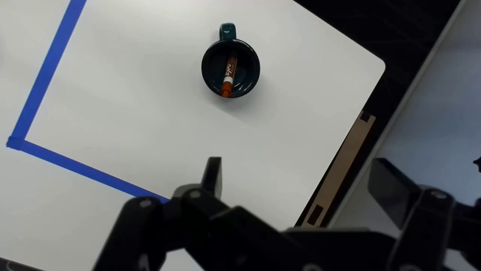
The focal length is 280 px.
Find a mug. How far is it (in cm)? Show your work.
Pixel: (209, 67)
Edge pixels: (212, 44), (249, 91)
Size in pixels = sqrt((249 - 212)**2 + (91 - 44)**2) = 60 px
True size ~ 10.4 cm
Depth = focal length * true size / size in pixels = 280 * 10.4 / 60 = 48.5 cm
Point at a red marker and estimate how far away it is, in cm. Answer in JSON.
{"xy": [229, 73], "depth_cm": 50.0}
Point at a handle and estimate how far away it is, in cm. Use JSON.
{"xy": [227, 31], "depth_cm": 48.5}
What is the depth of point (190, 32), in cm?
54.9
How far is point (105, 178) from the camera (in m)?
0.580
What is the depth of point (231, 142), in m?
0.610
